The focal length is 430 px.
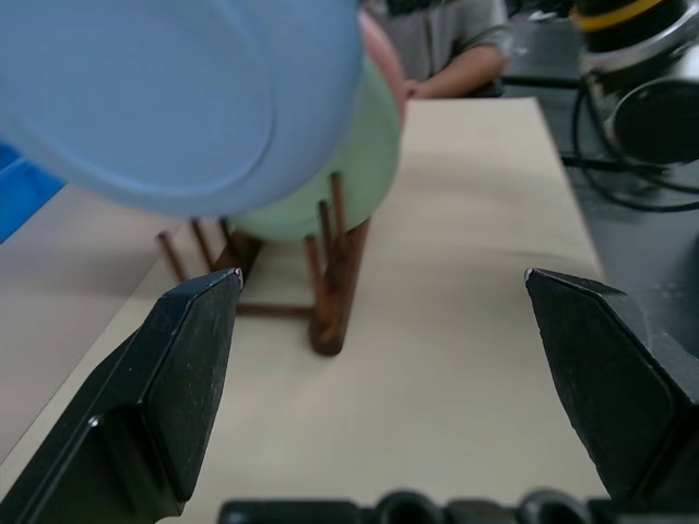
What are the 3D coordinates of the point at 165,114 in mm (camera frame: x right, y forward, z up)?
(-82, 190, 67)

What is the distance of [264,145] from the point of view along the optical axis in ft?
0.644

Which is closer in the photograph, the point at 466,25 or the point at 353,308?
the point at 353,308

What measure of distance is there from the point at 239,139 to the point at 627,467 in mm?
182

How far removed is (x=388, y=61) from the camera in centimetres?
29.8

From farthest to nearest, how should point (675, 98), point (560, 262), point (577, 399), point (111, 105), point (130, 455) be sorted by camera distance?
point (560, 262), point (675, 98), point (111, 105), point (577, 399), point (130, 455)

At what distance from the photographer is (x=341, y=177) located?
0.991ft

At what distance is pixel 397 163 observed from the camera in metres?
0.310

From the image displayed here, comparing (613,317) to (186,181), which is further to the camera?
(186,181)

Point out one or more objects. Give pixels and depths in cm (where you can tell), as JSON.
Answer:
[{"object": "green plate", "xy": [350, 165]}, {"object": "rack", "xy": [329, 295], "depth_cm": 31.9}]

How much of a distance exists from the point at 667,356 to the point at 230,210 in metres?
0.205

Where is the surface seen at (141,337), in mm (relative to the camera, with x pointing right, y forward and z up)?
(-33, 68, -12)

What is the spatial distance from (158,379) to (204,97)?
15.4cm

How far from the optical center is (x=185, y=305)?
0.245 ft

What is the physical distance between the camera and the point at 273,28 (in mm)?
163

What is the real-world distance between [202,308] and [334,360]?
0.228 metres

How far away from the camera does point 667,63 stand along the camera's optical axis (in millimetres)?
263

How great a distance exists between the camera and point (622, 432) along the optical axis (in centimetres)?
6.9
